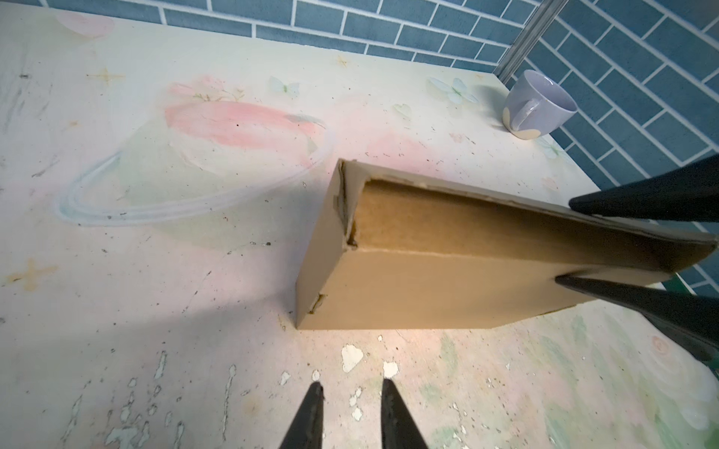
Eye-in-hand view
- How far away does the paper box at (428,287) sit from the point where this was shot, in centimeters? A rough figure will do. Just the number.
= 14
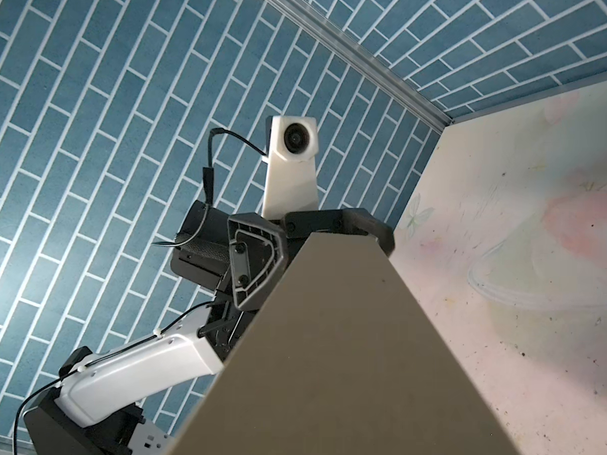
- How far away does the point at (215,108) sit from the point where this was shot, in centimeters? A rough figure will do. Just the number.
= 75
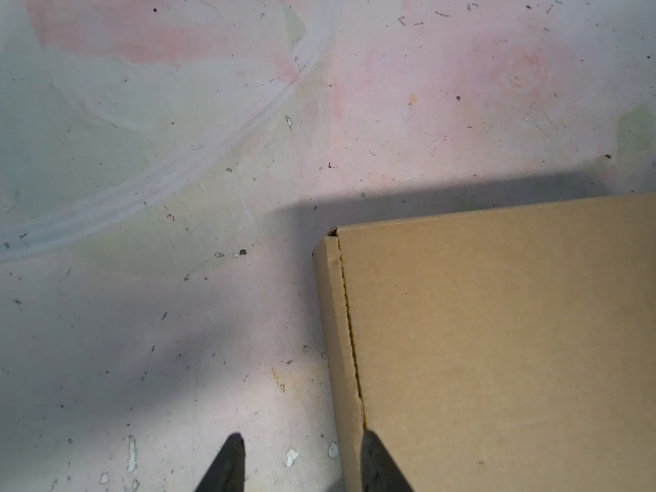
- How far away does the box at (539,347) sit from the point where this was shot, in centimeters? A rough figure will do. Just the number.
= 16
